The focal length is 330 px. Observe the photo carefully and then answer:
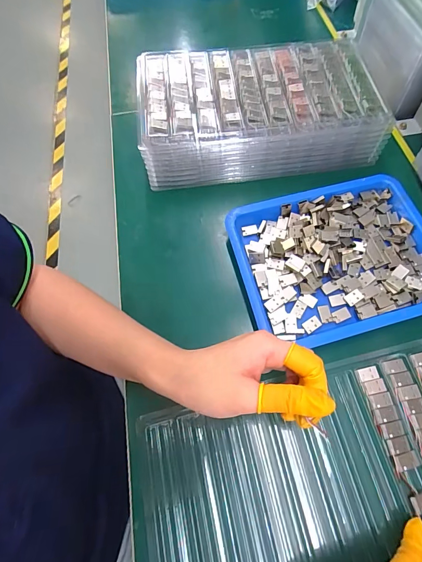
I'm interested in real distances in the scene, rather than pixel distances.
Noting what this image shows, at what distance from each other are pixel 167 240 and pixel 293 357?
0.218 meters

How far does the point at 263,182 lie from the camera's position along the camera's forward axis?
42.7 centimetres

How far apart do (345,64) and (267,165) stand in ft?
0.549

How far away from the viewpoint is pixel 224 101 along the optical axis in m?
0.384

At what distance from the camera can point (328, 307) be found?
1.105 feet

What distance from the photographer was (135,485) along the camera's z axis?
0.985 ft

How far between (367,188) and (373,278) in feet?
0.381

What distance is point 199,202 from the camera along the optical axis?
16.73 inches

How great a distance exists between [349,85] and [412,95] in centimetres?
11.0

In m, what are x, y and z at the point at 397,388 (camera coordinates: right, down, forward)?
(0.175, 0.100, 0.300)

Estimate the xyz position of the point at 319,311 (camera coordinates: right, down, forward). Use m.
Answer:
(0.114, 0.031, 0.335)

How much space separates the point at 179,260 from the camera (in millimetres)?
380

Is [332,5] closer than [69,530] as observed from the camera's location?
No

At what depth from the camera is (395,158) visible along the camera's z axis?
1.311 ft

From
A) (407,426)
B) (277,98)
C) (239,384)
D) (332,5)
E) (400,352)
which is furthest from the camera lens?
(332,5)

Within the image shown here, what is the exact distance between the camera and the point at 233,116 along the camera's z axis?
373mm

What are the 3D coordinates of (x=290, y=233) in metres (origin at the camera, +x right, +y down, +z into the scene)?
(0.092, -0.054, 0.365)

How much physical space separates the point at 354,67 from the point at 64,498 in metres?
0.547

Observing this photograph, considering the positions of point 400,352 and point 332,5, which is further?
point 332,5

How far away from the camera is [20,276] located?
31.1cm

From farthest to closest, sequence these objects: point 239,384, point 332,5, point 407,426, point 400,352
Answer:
point 332,5 > point 400,352 > point 407,426 > point 239,384

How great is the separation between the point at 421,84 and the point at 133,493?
56.8 centimetres
